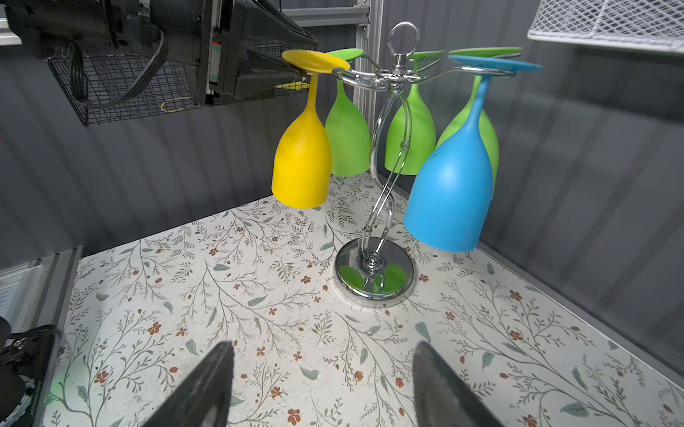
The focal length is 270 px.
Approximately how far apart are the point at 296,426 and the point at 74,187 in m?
0.58

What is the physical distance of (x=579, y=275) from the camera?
47.8 cm

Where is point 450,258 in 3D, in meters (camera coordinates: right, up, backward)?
(0.207, -0.081, -0.540)

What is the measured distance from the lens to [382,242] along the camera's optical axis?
489 mm

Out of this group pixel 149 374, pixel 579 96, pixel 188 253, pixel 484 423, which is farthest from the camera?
pixel 188 253

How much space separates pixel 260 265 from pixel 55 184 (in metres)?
0.42

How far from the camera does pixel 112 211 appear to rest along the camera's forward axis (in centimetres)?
55.2

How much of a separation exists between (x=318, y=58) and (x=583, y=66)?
0.38 m

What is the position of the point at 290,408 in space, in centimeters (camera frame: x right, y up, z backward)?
(-6.6, -22.7, -34.1)

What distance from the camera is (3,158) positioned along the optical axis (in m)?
0.42

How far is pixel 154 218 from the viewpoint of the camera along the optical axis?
608mm

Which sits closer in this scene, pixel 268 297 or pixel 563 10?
pixel 563 10

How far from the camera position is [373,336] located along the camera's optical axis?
0.41m

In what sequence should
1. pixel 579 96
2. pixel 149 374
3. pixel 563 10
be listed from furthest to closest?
pixel 579 96
pixel 149 374
pixel 563 10

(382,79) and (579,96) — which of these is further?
(579,96)

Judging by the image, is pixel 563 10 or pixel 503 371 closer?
pixel 563 10

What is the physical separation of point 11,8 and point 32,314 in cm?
50.9

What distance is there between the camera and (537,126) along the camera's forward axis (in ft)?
1.49

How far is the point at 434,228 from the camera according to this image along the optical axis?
285 millimetres

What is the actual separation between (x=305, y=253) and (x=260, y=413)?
0.851ft

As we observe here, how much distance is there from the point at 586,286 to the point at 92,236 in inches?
37.42

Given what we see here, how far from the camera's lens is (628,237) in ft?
1.34

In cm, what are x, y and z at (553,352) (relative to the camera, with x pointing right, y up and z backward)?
(29.5, -18.1, -40.7)
